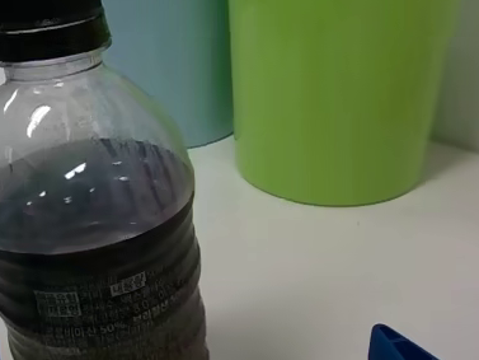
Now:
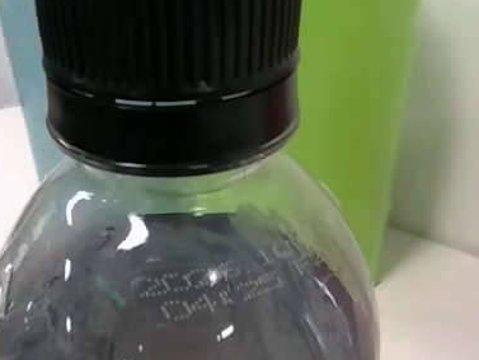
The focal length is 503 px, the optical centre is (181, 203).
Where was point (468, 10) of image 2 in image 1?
out of view
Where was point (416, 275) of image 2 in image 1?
[460, 181]
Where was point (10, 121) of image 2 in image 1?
hidden
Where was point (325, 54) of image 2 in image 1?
out of view
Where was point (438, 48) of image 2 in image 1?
out of view
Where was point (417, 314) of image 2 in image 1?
[459, 212]
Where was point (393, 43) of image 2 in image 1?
out of view
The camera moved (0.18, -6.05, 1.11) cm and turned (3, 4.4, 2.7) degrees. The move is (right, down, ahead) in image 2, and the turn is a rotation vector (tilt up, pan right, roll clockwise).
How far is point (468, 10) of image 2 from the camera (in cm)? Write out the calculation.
In image 1: out of view, so can't triangulate
Depth by eye ~ 33.7 cm
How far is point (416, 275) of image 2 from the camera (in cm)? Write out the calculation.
In image 1: (460, 181)
Lens distortion: small
With the camera's turn undone = (460, 181) rotated by (-3, -4.4, -2.7) degrees = (410, 196)
Shift in y = 196 - 275 = -79 px
Pixels from centre = 196 - 203 = -7 px
Depth = (focal length * move down - pixels from centre * move ahead) / shift = (503 * (-6.05) - (-7) * 1.11) / (-79) = (-3043.15 - (-7.77)) / (-79) = -3035.38 / (-79) = 38.4 cm
